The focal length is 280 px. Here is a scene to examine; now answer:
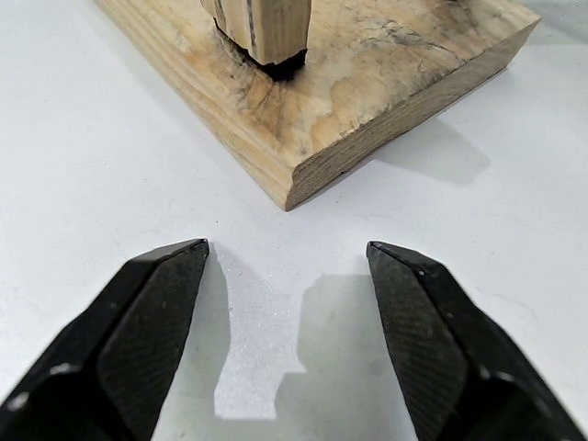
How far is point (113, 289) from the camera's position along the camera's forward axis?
0.06 metres

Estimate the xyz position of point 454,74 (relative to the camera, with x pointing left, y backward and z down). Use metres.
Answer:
(-0.061, -0.108, -0.062)

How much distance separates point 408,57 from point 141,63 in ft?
0.41

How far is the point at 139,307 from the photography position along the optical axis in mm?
60

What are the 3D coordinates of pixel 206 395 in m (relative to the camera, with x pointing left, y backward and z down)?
(0.027, -0.083, 0.047)

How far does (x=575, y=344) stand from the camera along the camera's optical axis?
0.09 meters

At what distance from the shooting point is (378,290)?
92mm

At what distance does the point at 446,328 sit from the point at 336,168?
7.0cm

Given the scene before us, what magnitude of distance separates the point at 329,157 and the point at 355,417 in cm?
8.2

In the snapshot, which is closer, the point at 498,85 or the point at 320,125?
the point at 320,125

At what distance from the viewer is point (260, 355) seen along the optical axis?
0.09 meters

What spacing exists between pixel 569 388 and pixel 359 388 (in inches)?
2.70

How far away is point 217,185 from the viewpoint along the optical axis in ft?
0.37

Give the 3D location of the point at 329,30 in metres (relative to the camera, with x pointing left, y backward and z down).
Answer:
(-0.014, -0.114, -0.084)

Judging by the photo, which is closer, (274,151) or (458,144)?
(274,151)

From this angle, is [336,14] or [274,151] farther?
[336,14]

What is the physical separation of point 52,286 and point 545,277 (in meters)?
0.17

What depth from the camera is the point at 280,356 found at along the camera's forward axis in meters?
0.09

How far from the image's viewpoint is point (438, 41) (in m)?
0.11

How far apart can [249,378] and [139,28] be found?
15.4 cm

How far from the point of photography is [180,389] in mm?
83
